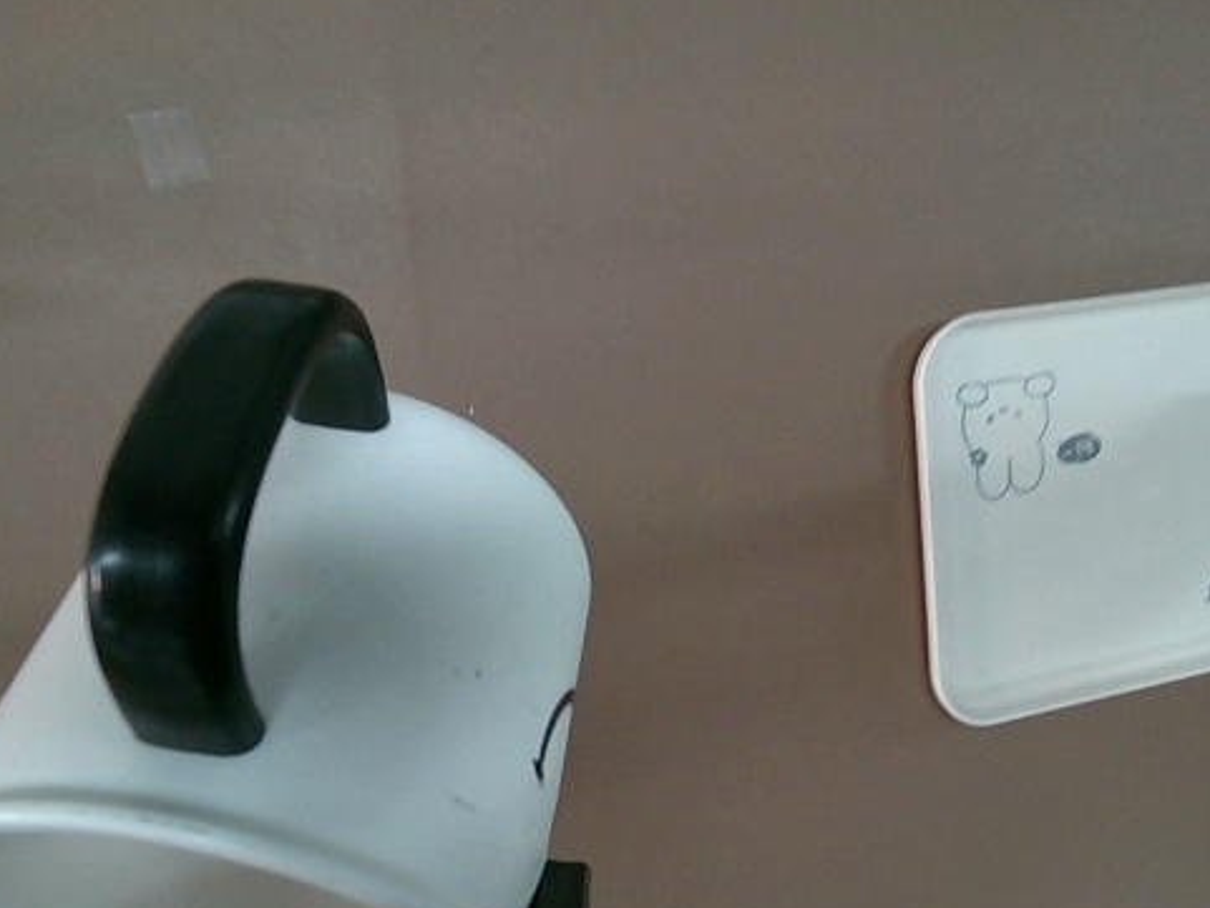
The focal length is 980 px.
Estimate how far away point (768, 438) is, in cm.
47.8
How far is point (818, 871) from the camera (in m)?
0.526
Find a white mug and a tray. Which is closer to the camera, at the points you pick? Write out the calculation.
White mug: at (260, 773), depth ≈ 12.0 cm
Tray: at (1148, 466), depth ≈ 53.4 cm
Depths: 12.0 < 53.4
Answer: white mug
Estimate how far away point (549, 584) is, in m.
0.168
